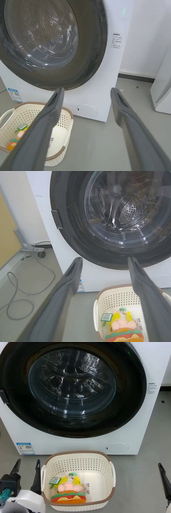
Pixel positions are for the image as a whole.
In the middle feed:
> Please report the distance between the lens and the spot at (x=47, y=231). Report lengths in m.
0.455
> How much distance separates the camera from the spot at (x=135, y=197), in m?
0.372
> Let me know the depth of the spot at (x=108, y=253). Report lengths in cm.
44.1
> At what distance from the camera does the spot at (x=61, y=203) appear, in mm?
361
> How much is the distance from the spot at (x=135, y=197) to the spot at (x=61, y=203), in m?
0.248
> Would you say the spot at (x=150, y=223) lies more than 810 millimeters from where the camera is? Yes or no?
no
